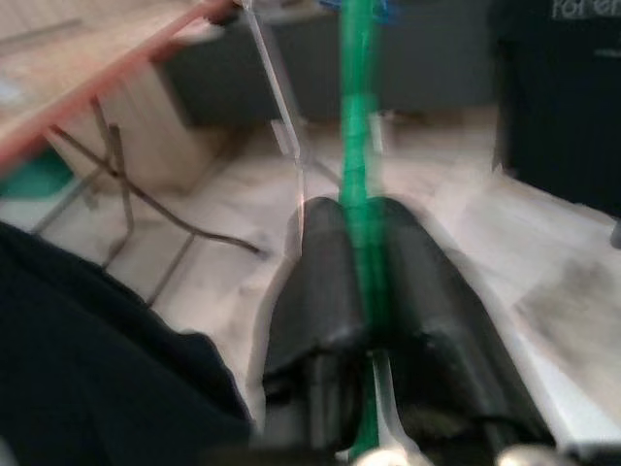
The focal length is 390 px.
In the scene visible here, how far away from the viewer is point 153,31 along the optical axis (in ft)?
2.426

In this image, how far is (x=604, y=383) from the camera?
765mm

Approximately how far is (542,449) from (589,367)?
36.54 inches

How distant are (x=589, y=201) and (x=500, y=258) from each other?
0.788 feet

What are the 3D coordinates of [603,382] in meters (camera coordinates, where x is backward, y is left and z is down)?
(-0.767, -0.570, 0.295)

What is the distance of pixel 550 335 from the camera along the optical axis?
0.845 meters

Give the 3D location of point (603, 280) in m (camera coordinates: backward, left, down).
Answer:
(-0.895, -0.668, 0.111)

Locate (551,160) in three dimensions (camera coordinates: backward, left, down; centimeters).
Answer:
(-86.8, -53.5, -15.8)

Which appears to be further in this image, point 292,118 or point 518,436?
point 292,118

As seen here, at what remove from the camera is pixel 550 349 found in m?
0.826

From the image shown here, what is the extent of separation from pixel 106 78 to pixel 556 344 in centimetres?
100.2

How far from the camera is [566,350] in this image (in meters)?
0.818

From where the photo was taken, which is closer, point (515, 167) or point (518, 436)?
point (518, 436)

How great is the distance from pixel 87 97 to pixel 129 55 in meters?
0.123

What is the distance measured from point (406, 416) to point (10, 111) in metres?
0.724

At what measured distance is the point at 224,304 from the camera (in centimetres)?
112.8

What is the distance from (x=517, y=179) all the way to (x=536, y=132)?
0.161 metres

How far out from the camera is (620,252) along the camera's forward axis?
92.7 centimetres

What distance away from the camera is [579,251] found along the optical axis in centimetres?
95.6

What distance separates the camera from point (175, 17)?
789 millimetres
